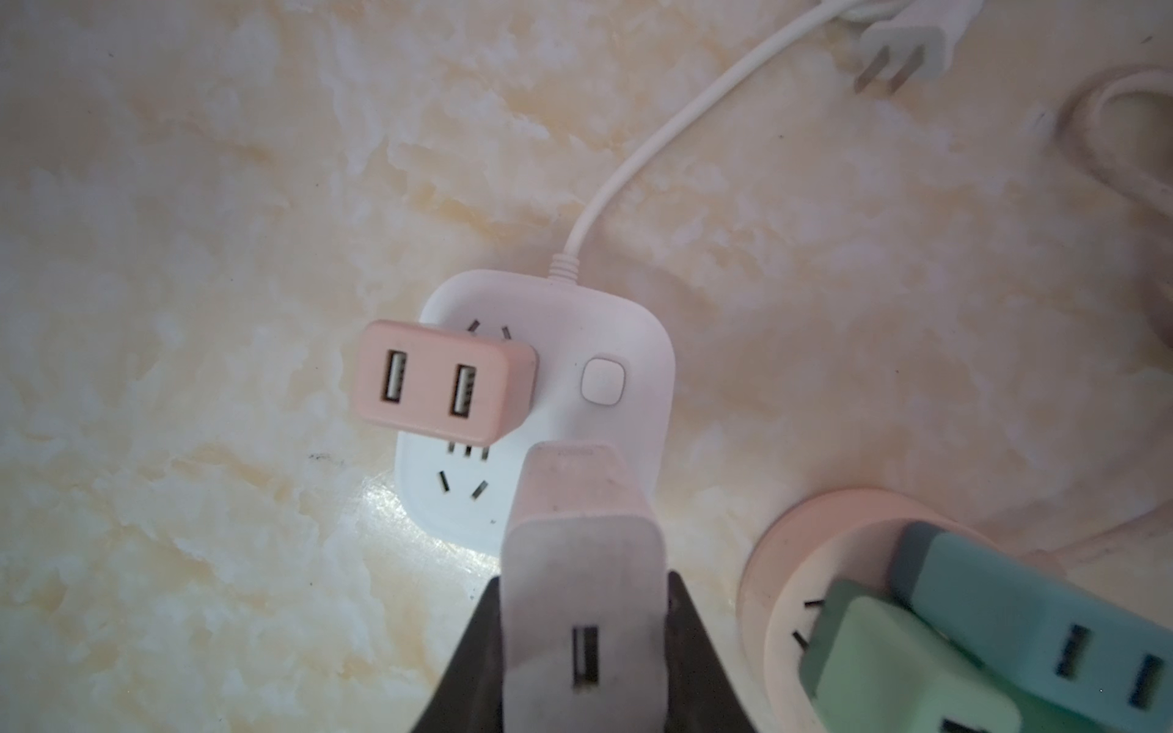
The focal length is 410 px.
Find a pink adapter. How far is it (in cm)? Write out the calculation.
Pixel: (437, 386)
Opposite edges: (432, 436), (453, 332)
Size in pixels = √((453 - 432)² + (436 - 332)²) = 106 px
Real size ≈ 2.6 cm
Distance from the camera = focal length · real size / size in pixels = 410 · 2.6 / 106 = 10.1 cm
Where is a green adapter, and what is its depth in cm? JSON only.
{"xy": [889, 666], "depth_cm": 11.3}
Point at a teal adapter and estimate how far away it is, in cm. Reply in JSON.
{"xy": [1016, 609], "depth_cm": 10.3}
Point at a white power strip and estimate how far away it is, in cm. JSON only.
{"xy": [572, 330], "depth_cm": 14.8}
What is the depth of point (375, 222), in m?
0.181
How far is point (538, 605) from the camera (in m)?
0.075
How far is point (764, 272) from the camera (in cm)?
17.2
